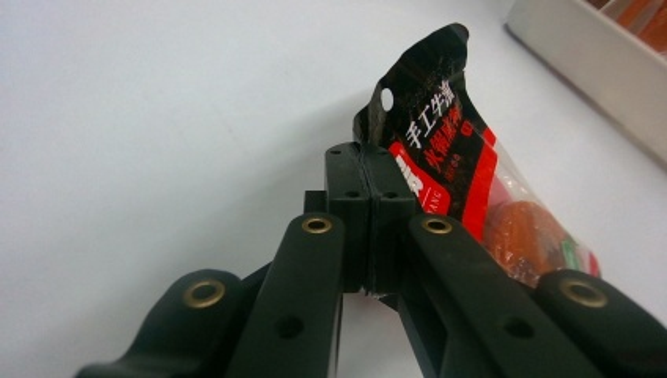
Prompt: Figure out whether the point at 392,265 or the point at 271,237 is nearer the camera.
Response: the point at 392,265

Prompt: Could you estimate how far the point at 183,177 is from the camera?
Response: around 13.8 cm

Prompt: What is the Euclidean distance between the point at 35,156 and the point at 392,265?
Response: around 13.3 cm

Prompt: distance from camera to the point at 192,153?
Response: around 14.5 cm

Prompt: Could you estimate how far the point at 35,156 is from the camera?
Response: around 12.4 cm

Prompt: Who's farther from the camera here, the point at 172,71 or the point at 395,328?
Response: the point at 172,71

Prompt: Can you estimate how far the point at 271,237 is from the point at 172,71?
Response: around 9.8 cm

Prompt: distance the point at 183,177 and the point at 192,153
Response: around 1.2 cm

